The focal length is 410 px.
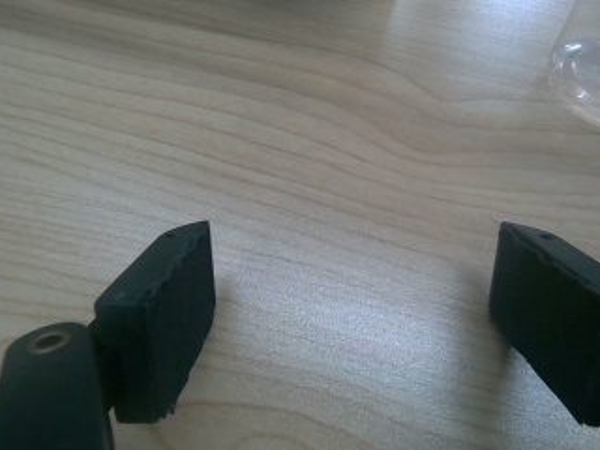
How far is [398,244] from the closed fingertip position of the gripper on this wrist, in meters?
0.014

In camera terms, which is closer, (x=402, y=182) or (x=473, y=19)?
(x=402, y=182)

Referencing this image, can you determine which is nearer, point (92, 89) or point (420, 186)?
point (420, 186)

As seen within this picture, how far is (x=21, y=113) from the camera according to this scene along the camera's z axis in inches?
5.65

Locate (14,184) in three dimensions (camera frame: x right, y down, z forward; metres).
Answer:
(-0.088, -0.012, 0.129)

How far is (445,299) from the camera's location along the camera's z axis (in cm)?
10.4

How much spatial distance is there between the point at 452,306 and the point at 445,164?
0.046 meters

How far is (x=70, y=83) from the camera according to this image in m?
0.150

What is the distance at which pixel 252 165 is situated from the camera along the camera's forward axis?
128 mm

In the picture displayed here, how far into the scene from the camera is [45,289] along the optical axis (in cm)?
11.1

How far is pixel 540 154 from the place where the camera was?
126 mm

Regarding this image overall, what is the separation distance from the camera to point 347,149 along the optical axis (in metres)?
0.130

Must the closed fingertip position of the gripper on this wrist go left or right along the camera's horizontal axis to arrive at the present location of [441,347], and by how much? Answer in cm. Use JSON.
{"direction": "right", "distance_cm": 2.1}

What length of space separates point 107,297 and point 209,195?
6.3 centimetres

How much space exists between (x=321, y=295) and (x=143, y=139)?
0.079 meters

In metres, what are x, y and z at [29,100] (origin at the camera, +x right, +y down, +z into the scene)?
(-0.095, -0.044, 0.146)

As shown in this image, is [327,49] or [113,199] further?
[327,49]

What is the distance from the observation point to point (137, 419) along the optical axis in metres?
0.066

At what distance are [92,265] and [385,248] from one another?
8.0cm

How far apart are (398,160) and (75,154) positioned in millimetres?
103

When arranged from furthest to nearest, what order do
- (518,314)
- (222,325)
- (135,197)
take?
(135,197) > (222,325) > (518,314)

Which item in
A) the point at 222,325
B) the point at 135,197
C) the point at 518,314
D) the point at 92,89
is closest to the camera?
the point at 518,314

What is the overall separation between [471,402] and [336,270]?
0.045 meters

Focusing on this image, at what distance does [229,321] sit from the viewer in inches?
4.10

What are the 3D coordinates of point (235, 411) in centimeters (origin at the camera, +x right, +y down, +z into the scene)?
(-1.5, 4.3, 9.4)

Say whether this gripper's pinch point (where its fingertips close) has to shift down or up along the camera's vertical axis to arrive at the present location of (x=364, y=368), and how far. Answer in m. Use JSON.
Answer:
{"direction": "down", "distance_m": 0.028}

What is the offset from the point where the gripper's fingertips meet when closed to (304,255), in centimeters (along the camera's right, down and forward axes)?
(-1.2, 0.2, 0.0)
